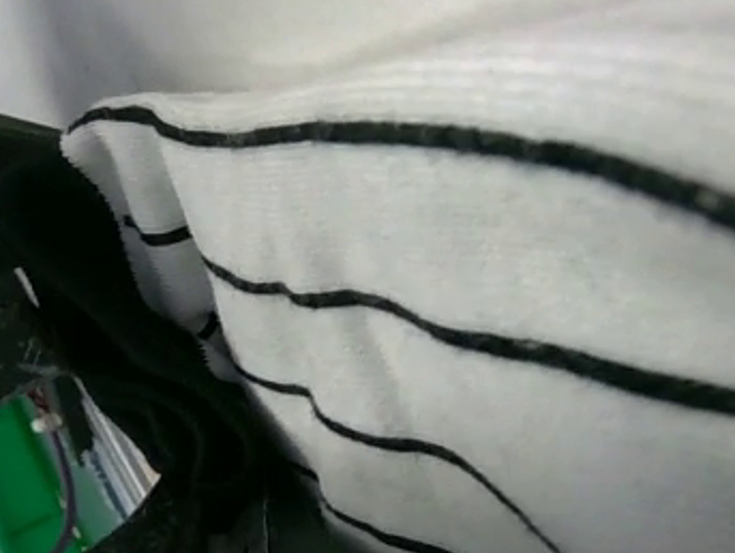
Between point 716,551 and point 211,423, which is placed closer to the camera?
point 716,551

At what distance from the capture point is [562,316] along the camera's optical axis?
67 mm

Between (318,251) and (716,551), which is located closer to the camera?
(716,551)

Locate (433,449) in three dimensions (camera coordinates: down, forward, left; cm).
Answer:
(1.8, 8.8, -0.7)

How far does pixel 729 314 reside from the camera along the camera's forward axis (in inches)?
2.15

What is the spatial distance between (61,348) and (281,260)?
0.162 feet

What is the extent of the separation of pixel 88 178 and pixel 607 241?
9.0 cm

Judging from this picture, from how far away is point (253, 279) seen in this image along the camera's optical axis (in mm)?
104

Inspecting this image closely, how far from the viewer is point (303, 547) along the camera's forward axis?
3.64 inches

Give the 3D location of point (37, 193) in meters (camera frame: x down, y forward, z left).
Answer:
(-0.013, 0.128, 0.051)

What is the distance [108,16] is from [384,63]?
8.7 centimetres

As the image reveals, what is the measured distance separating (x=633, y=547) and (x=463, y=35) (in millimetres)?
44

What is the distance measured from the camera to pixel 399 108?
0.075m

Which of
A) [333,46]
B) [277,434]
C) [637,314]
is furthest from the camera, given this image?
[277,434]

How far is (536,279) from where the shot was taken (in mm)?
68

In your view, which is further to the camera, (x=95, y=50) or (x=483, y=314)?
(x=95, y=50)

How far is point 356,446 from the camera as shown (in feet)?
0.323

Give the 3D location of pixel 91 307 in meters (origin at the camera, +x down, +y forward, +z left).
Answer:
(0.005, 0.124, 0.042)

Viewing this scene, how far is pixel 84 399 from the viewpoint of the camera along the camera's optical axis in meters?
0.384

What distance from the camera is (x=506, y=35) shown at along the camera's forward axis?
0.067 m

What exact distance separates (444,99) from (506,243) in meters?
0.012

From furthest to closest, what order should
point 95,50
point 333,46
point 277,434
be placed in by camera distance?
1. point 95,50
2. point 277,434
3. point 333,46

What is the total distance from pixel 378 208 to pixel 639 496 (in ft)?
0.112
